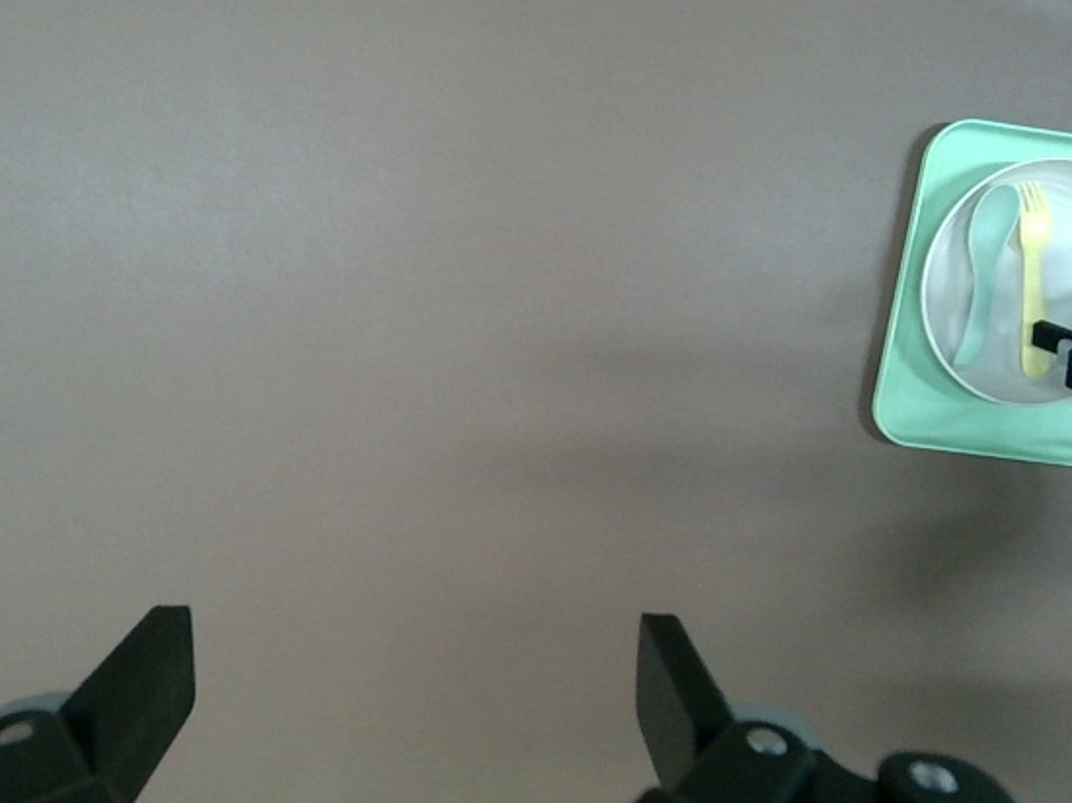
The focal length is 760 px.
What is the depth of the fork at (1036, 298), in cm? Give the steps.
Real span ≈ 16.0 cm
Edge pixels: (1034, 182), (1038, 376)
Span in pixels = sqrt((1038 - 1034)^2 + (376 - 182)^2) = 194 px
Distance = focal length * real span / span in pixels = 760 * 16.0 / 194 = 62.7 cm
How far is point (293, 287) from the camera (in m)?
0.595
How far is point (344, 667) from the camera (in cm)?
63.5
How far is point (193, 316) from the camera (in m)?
0.595
